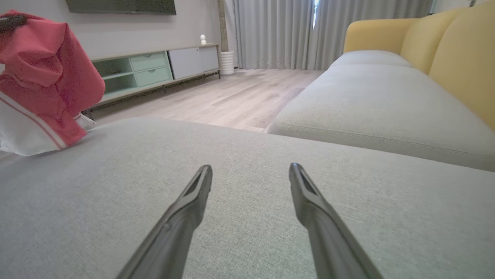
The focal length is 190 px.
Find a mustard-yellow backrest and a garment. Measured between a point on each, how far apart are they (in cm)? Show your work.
Mustard-yellow backrest: at (427, 29), depth ~ 122.8 cm
Garment: at (52, 83), depth ~ 32.6 cm
Gap across the image ~ 173.6 cm
Depth gap = 122.8 - 32.6 = 90.2 cm
Straight-line distance = sqrt(gap across the image**2 + depth gap**2) = sqrt(173.6**2 + 90.2**2) = 195.6 cm
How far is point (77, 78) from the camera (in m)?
0.357
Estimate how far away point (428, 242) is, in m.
0.162
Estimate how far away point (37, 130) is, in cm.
34.2
